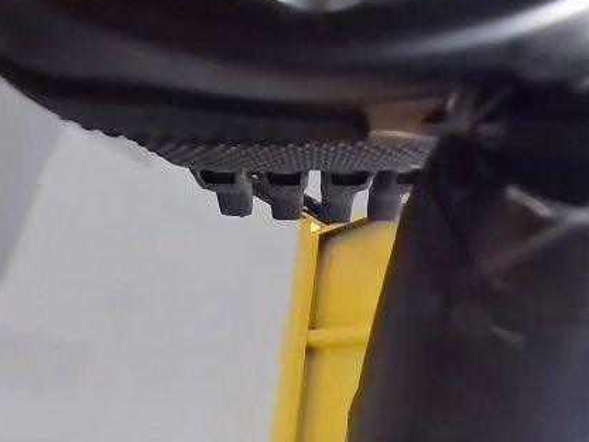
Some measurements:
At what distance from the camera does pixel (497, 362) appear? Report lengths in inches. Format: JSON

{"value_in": 1.9}

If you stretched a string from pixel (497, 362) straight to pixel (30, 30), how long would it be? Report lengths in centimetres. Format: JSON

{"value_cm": 6.6}

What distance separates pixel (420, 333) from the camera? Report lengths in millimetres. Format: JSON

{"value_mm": 54}

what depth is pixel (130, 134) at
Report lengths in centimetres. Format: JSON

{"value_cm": 6.5}

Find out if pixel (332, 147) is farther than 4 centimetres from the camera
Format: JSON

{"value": true}

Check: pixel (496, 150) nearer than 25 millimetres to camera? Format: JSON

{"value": false}

